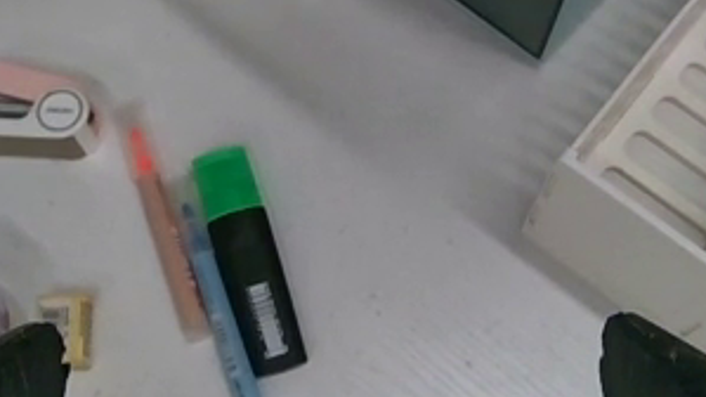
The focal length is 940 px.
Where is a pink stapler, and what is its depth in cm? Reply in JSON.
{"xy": [31, 112], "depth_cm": 42.3}
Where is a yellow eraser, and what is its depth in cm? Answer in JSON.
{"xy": [62, 306], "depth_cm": 40.6}
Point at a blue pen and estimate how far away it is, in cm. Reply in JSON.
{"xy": [204, 265], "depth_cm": 41.5}
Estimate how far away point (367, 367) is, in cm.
41.0
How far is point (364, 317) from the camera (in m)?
0.417
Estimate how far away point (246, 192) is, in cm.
42.1
